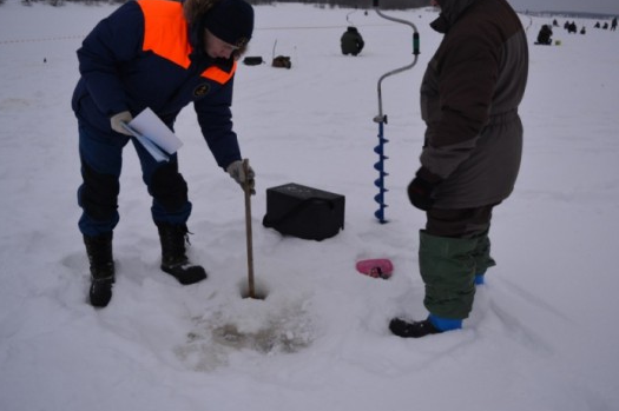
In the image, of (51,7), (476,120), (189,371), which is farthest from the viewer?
(51,7)

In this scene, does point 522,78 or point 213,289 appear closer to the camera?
point 522,78

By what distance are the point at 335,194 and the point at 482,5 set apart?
1.80 meters

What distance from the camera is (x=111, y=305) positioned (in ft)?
8.03

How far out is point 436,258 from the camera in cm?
203

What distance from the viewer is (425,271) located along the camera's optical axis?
6.89 feet

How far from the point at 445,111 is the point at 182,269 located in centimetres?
188

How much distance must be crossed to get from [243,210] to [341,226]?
0.88 meters

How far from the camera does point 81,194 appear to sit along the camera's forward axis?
7.95ft

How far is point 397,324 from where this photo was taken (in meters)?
2.30

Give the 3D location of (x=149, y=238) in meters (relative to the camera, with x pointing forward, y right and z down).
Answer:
(3.24, -1.19, 0.25)

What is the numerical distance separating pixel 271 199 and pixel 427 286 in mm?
1527

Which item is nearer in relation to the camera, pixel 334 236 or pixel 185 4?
pixel 185 4

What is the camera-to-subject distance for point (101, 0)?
3823 cm

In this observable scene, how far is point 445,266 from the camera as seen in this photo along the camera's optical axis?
2022mm

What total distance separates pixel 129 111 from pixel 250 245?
3.26 ft

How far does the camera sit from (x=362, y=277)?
2785 millimetres

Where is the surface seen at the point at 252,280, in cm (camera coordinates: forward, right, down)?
(263, -34, 46)

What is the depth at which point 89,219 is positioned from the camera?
8.11 feet

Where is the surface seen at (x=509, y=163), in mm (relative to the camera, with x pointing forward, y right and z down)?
(1922, 880, -185)

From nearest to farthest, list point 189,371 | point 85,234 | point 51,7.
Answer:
1. point 189,371
2. point 85,234
3. point 51,7

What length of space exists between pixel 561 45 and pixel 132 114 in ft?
77.8

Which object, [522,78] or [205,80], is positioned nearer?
[522,78]
